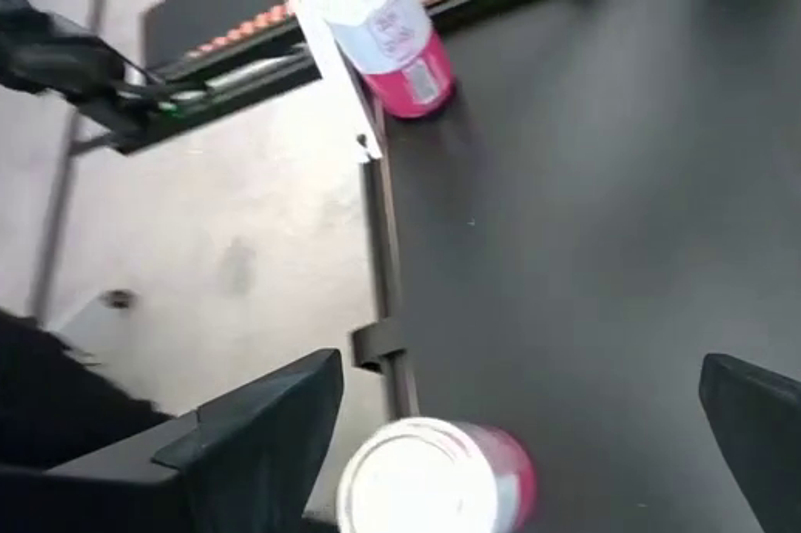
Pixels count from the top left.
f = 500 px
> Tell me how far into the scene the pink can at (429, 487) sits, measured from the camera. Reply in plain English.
The pink can at (429, 487) is at a depth of 184 mm.
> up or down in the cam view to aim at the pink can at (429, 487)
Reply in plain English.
Judging by the wrist camera, the tool tip reaches alignment with the pink can at (429, 487) by moving down.
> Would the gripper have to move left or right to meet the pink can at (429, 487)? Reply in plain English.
From the hand's current position, the pink can at (429, 487) is to the left.
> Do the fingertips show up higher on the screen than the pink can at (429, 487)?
Yes.
